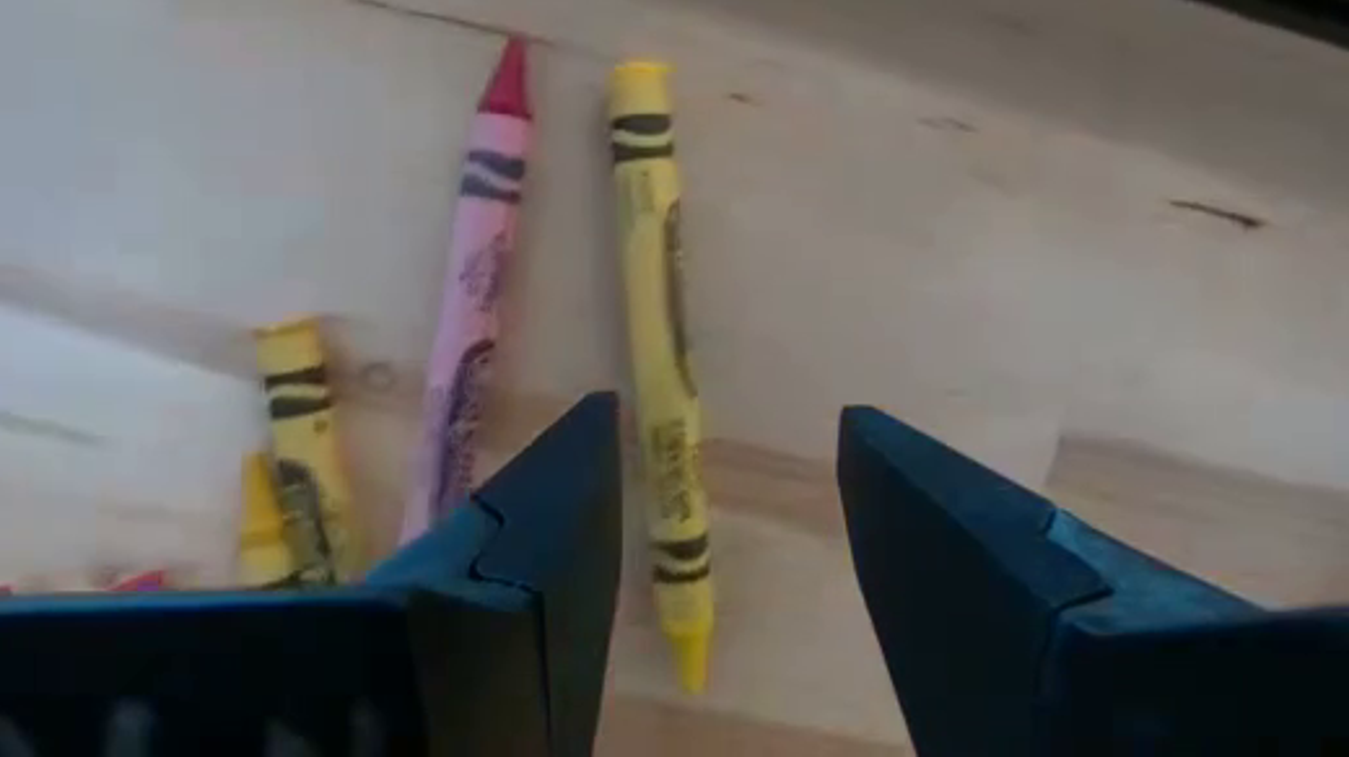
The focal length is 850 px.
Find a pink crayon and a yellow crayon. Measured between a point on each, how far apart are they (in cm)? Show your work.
Pink crayon: pixel (476, 268), depth ≈ 12.3 cm
Yellow crayon: pixel (657, 343), depth ≈ 12.5 cm
Gap across the image ≈ 2.9 cm
Depth gap = 12.5 - 12.3 = 0.2 cm
Straight-line distance = sqrt(gap across the image^2 + depth gap^2) = sqrt(2.9^2 + 0.2^2) = 2.9 cm
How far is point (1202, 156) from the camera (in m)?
0.133
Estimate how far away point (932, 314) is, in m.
0.131
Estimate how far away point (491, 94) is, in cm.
12.2
